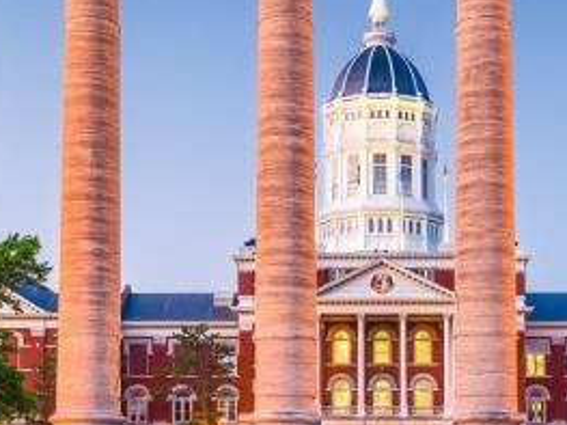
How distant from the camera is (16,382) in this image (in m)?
78.4

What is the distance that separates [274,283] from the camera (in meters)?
49.7

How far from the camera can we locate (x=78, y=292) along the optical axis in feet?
164

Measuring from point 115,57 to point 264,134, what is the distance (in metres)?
4.83

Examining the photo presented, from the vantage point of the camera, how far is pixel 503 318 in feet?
163

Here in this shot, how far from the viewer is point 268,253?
49905 millimetres

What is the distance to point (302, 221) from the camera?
1975 inches

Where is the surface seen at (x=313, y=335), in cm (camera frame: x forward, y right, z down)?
(5021, 86, 348)

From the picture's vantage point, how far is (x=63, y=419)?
1958 inches

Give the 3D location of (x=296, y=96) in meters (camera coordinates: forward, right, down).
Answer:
(50.14, 0.37, -3.29)

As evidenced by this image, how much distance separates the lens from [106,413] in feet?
164

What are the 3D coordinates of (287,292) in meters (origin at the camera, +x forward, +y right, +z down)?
(49.72, 0.12, 2.24)

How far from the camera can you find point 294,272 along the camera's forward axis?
49899mm

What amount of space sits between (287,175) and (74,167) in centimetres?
602
